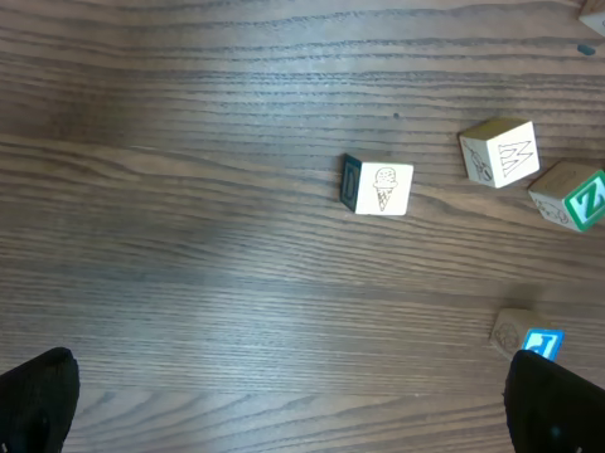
[request] What's the camera depth reading for the surface at column 192, row 360? (Unit: inches) Roughly is fine.
[reply] approx. 11 in
[request] Say which is more distant from the camera: the surface at column 109, row 151 or the surface at column 5, row 388.
[reply] the surface at column 109, row 151
[request] quick check: the surface at column 461, row 263 or the surface at column 117, row 240 closer to cam?
[reply] the surface at column 117, row 240
